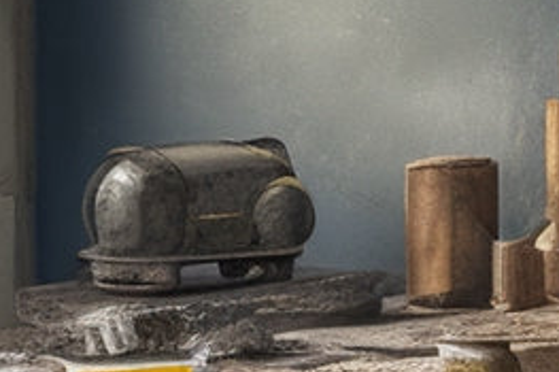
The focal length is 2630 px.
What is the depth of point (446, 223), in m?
4.672
